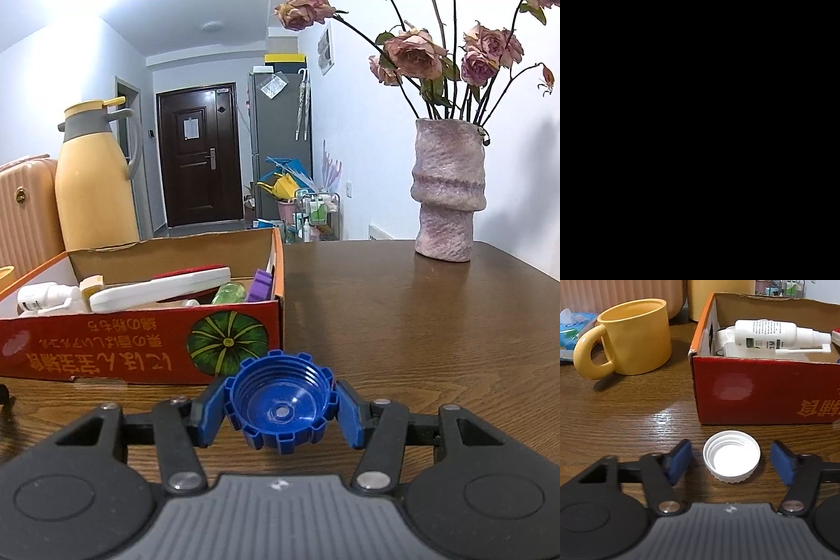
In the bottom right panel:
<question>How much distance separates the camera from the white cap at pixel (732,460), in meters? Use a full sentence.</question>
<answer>From the lens, the white cap at pixel (732,460) is about 0.146 m away.</answer>
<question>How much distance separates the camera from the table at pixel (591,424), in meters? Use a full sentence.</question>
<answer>From the lens, the table at pixel (591,424) is about 0.179 m away.</answer>
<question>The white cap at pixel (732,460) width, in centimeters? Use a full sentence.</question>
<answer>Edge to edge, the white cap at pixel (732,460) spans 4.0 cm.</answer>
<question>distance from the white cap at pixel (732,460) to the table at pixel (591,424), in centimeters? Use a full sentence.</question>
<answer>The white cap at pixel (732,460) and the table at pixel (591,424) are 14.8 cm apart.</answer>
